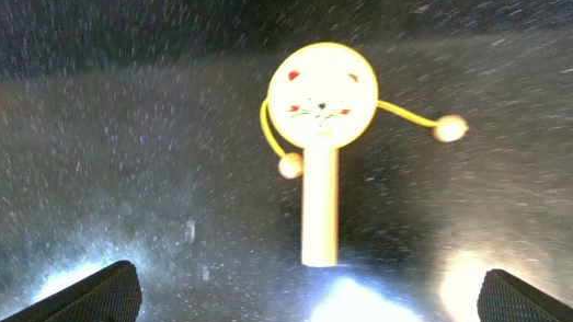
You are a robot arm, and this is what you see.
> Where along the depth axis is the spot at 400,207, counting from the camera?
Roughly 16.5 centimeters.
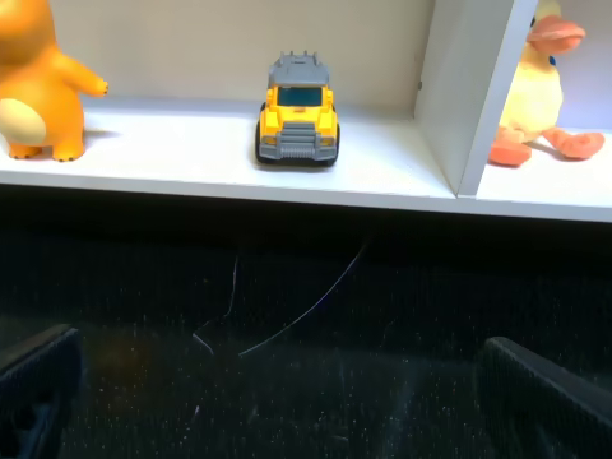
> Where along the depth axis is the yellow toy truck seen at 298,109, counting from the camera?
Roughly 29.3 centimeters.
